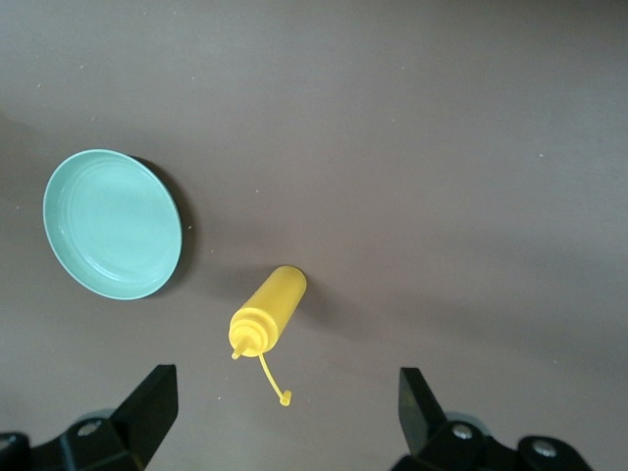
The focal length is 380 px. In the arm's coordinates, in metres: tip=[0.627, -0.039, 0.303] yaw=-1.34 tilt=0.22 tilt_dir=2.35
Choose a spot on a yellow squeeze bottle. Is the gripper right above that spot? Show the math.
Yellow squeeze bottle: at (258, 324)
Spot straight below the gripper: (352, 229)
Error right in the picture ~ -0.071 m
Error up in the picture ~ -0.058 m
Picture right, in the arm's axes = (cos(yaw), sin(yaw)) = (cos(-1.34), sin(-1.34)) = (0.229, -0.973)
Picture up, in the arm's axes = (-sin(yaw), cos(yaw)) = (0.973, 0.229)
Move = error right * picture right + error up * picture up = -0.071 * (0.229, -0.973) + (-0.058) * (0.973, 0.229) = (-0.073, 0.056) m
Goal = tip + move = (0.627, -0.039) + (-0.073, 0.056) = (0.554, 0.017) m
Distance to move = sqrt((-0.073)**2 + 0.056**2) = 0.092 m
Lined up (within 0.02 m)? 0.092 >= 0.02, so no
